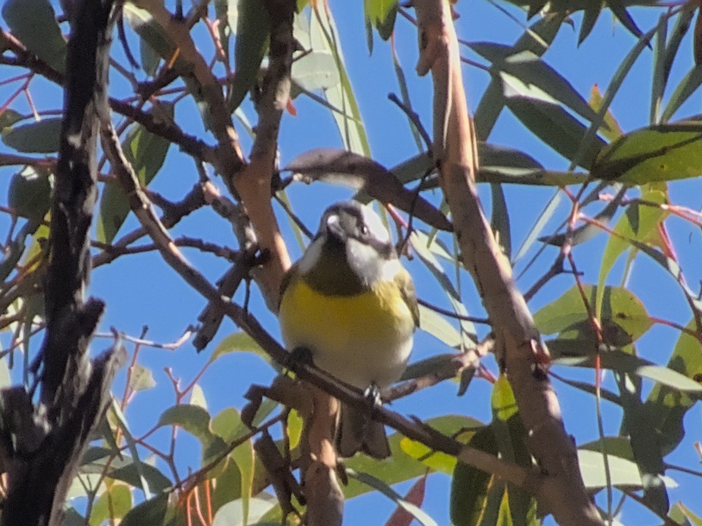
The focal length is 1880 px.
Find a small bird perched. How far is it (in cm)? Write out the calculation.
Pixel: (352, 314)
Endpoints: (341, 202), (366, 453)
Size in pixels = sqrt((366 - 341)^2 + (453 - 202)^2) = 252 px
Physical size: about 10.6 cm
Distance = focal length * physical size / size in pixels = 1880 * 10.6 / 252 = 79.1 cm
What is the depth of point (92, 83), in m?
0.430
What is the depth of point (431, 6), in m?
0.617
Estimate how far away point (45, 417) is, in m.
0.417
